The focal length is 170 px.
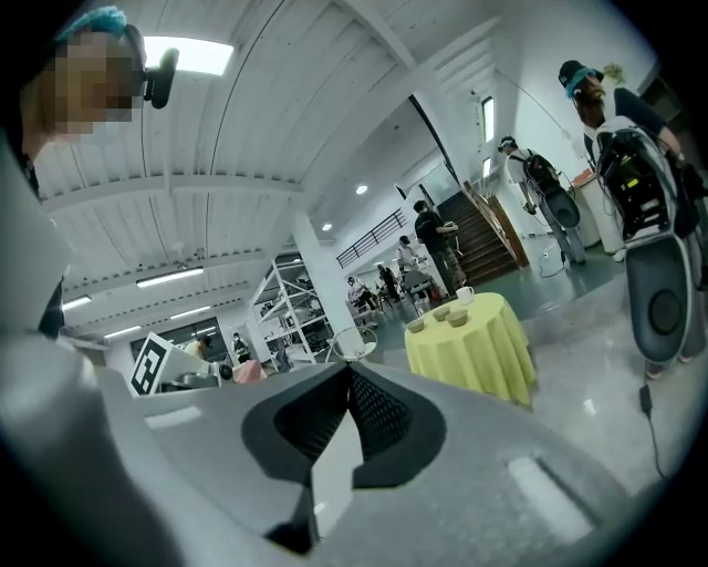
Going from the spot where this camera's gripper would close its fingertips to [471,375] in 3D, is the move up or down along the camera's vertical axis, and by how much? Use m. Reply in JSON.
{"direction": "down", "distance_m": 0.351}

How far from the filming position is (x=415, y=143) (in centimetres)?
533.8

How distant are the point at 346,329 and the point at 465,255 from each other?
306.2cm

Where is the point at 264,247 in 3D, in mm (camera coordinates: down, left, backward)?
(-713, 1858, -3355)

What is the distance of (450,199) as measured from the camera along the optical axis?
5470 mm

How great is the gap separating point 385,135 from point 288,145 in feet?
17.24

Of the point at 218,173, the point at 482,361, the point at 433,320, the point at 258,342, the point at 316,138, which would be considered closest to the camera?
the point at 482,361

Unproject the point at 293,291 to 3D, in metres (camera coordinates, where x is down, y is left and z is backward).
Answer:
(0.160, 0.808, -2.290)

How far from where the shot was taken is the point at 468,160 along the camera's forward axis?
290.9 cm

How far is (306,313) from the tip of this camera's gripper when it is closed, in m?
2.35

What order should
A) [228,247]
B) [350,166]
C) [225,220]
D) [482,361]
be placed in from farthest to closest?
[350,166] → [228,247] → [225,220] → [482,361]

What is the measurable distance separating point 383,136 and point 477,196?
3908 mm

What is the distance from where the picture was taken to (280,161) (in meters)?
1.67

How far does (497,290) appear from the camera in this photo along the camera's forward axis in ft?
6.24

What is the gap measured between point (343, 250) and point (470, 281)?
6411 mm

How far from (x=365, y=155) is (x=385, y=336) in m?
6.22

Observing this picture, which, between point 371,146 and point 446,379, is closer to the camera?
point 446,379

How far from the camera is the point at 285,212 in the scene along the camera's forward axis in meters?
2.52

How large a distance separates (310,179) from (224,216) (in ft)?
4.45

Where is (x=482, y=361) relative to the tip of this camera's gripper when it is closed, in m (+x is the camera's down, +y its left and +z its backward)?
(0.290, -0.565, -0.451)

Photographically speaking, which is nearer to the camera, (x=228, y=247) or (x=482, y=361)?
(x=482, y=361)

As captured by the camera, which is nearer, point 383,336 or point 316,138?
point 316,138

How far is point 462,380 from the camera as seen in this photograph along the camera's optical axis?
1.929 feet

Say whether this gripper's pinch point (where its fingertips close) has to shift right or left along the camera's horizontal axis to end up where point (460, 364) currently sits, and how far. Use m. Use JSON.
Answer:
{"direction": "right", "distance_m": 0.474}

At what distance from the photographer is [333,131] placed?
5.135 ft

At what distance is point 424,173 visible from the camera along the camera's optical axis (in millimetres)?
6534

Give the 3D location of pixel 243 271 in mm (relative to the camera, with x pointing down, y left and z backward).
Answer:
(-226, 2812, -3965)
